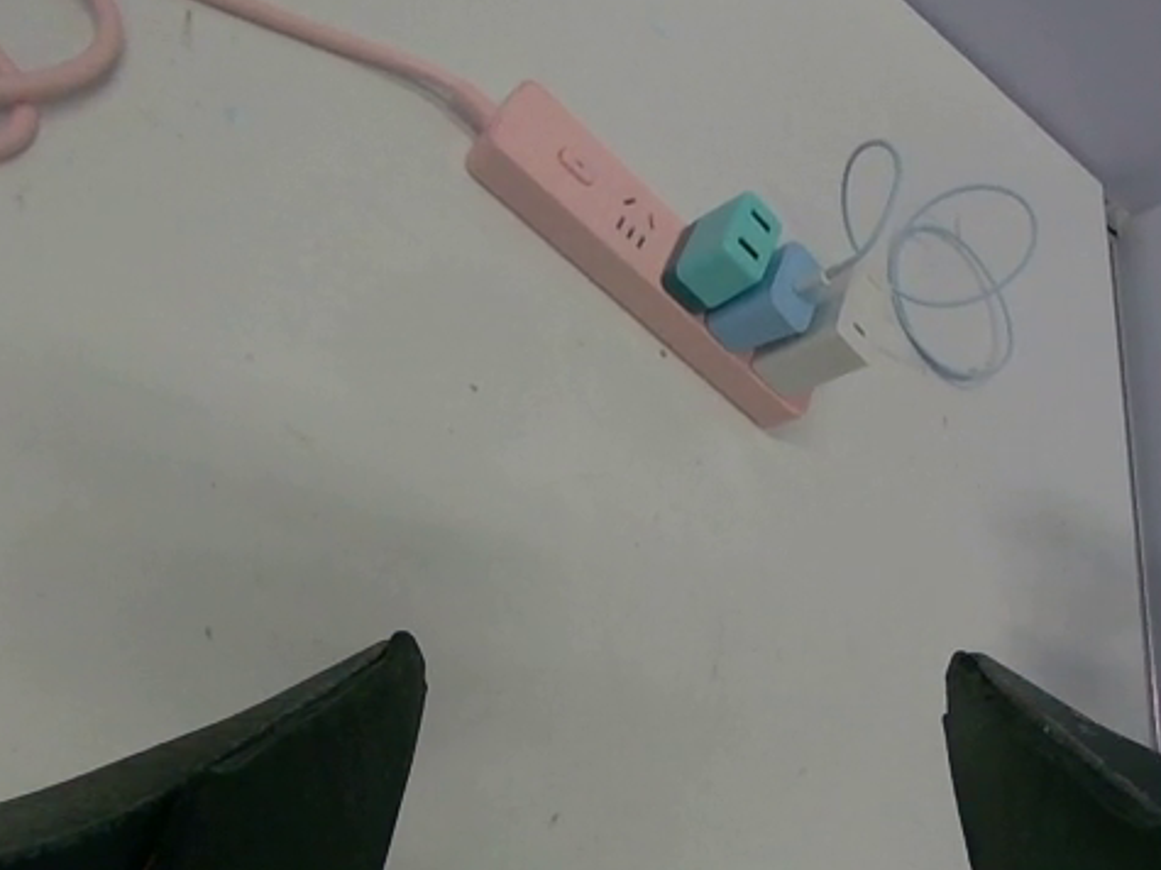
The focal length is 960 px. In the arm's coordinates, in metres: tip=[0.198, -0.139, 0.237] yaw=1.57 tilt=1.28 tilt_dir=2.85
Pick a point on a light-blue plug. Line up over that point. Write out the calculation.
Light-blue plug: pixel (776, 314)
Where the gripper would land: (218, 740)
Error right in the picture ≈ 0.184 m
Error up in the picture ≈ 0.199 m
Picture right, in the arm's axes = (cos(yaw), sin(yaw)) = (cos(1.57), sin(1.57)) = (0.001, 1.000)
Picture up, in the arm's axes = (-sin(yaw), cos(yaw)) = (-1.000, 0.001)
Move = error right · picture right + error up · picture up = 0.184 · (0.001, 1.000) + 0.199 · (-1.000, 0.001) = (-0.199, 0.184) m
Goal = tip + move = (0.198, -0.139) + (-0.199, 0.184) = (-0.001, 0.045) m
Length of the move = √((-0.199)² + 0.184²) = 0.271 m
Already lined up (within 0.02 m)? 0.271 ≥ 0.02, so no
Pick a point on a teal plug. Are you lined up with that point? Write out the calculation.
Teal plug: pixel (727, 252)
Where the gripper would land: (218, 740)
Error right in the picture ≈ 0.149 m
Error up in the picture ≈ 0.213 m
Picture right, in the arm's axes = (cos(yaw), sin(yaw)) = (cos(1.57), sin(1.57)) = (0.001, 1.000)
Picture up, in the arm's axes = (-sin(yaw), cos(yaw)) = (-1.000, 0.001)
Move = error right · picture right + error up · picture up = 0.149 · (0.001, 1.000) + 0.213 · (-1.000, 0.001) = (-0.213, 0.149) m
Goal = tip + move = (0.198, -0.139) + (-0.213, 0.149) = (-0.015, 0.010) m
Length of the move = √((-0.213)² + 0.149²) = 0.260 m
Lined up (within 0.02 m)? 0.260 ≥ 0.02, so no
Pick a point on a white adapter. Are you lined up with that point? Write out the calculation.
White adapter: pixel (839, 340)
Where the gripper would land: (218, 740)
Error right in the picture ≈ 0.210 m
Error up in the picture ≈ 0.190 m
Picture right, in the arm's axes = (cos(yaw), sin(yaw)) = (cos(1.57), sin(1.57)) = (0.001, 1.000)
Picture up, in the arm's axes = (-sin(yaw), cos(yaw)) = (-1.000, 0.001)
Move = error right · picture right + error up · picture up = 0.210 · (0.001, 1.000) + 0.190 · (-1.000, 0.001) = (-0.190, 0.210) m
Goal = tip + move = (0.198, -0.139) + (-0.190, 0.210) = (0.008, 0.071) m
Length of the move = √((-0.190)² + 0.210²) = 0.283 m
Lined up (within 0.02 m)? 0.283 ≥ 0.02, so no
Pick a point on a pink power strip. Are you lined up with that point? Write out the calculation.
Pink power strip: pixel (536, 157)
Where the gripper would land: (218, 740)
Error right in the picture ≈ 0.079 m
Error up in the picture ≈ 0.247 m
Picture right, in the arm's axes = (cos(yaw), sin(yaw)) = (cos(1.57), sin(1.57)) = (0.001, 1.000)
Picture up, in the arm's axes = (-sin(yaw), cos(yaw)) = (-1.000, 0.001)
Move = error right · picture right + error up · picture up = 0.079 · (0.001, 1.000) + 0.247 · (-1.000, 0.001) = (-0.247, 0.079) m
Goal = tip + move = (0.198, -0.139) + (-0.247, 0.079) = (-0.049, -0.060) m
Length of the move = √((-0.247)² + 0.079²) = 0.259 m
Lined up (within 0.02 m)? 0.259 ≥ 0.02, so no
